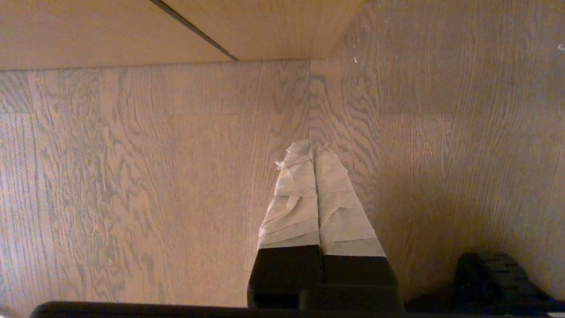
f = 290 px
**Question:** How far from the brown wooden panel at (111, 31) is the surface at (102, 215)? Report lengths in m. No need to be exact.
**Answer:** Around 0.44 metres, point to point.

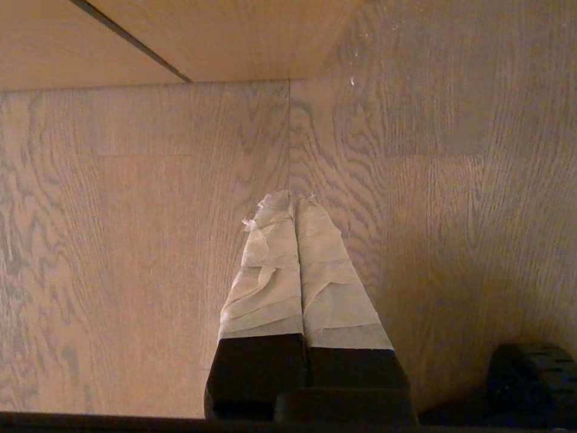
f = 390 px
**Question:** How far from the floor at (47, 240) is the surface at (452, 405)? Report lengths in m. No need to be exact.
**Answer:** Around 0.65 metres, point to point.

